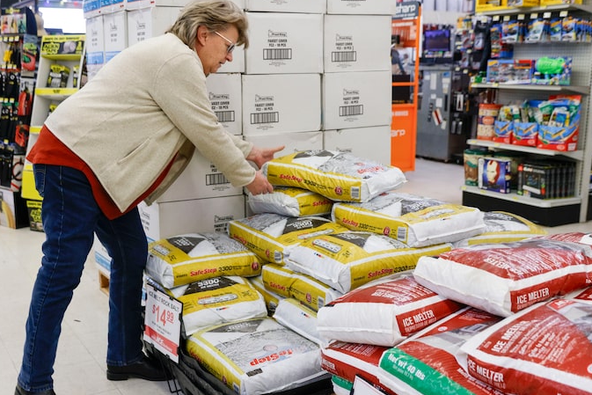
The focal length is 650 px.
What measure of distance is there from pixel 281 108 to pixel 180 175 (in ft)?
1.94

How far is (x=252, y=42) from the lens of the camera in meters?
2.98

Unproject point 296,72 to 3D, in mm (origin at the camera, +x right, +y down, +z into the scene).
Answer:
(0, -599, 3119)

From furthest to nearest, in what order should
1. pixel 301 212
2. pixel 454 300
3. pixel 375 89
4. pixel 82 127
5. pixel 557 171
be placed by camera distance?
pixel 557 171, pixel 375 89, pixel 301 212, pixel 82 127, pixel 454 300

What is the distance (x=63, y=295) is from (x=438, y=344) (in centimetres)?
138

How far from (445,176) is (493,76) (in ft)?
7.58

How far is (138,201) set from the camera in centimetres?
239

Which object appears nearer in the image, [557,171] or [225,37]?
[225,37]

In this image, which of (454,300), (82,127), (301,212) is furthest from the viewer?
(301,212)

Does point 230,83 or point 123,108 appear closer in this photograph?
point 123,108

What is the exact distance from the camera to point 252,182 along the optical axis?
2.51 m

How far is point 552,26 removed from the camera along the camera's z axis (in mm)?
5284

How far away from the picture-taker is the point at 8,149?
5457mm

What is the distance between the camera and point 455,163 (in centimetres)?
905

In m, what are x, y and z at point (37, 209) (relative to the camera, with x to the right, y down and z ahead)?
(-2.15, 0.10, 5.35)

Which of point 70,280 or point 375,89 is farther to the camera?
point 375,89

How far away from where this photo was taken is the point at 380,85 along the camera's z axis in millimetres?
3422

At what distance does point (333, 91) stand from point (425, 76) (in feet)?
21.3

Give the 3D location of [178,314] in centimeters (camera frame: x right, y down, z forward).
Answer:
(-43, 43, 238)

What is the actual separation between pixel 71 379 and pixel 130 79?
1338 mm

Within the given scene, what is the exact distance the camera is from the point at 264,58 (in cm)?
302

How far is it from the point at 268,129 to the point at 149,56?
942 millimetres

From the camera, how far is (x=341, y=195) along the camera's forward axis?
8.80ft
